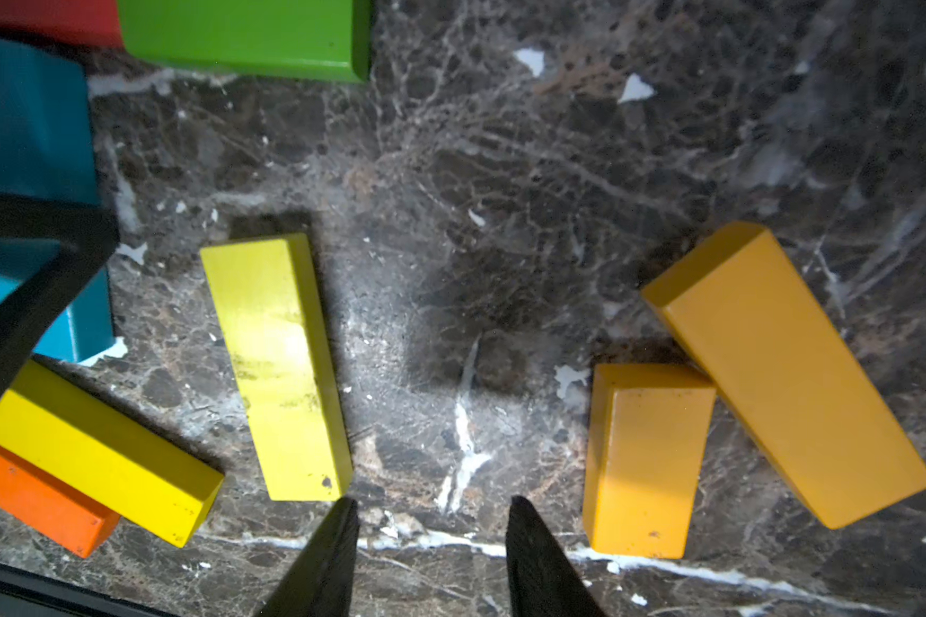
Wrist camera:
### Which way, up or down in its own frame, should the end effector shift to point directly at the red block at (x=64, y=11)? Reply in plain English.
In the gripper frame, the vertical direction toward the red block at (x=64, y=11) is up.

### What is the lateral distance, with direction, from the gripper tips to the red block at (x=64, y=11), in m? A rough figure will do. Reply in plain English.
Relative to the jaws, the side-to-side position of the red block at (x=64, y=11) is 0.09 m left.

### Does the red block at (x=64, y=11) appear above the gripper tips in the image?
Yes.

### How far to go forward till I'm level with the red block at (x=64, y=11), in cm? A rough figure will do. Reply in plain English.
The approach depth from the fingertips to the red block at (x=64, y=11) is about 5 cm.

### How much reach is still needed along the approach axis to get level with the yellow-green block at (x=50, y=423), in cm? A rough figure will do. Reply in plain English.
Looking down the gripper's axis, the fingertips are behind the yellow-green block at (x=50, y=423) by 4 cm.

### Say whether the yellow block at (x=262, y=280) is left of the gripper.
yes

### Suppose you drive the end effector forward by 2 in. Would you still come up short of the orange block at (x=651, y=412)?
no

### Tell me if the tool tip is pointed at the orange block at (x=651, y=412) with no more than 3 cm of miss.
no

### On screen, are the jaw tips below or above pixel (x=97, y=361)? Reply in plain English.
In the image, the jaw tips are below pixel (x=97, y=361).

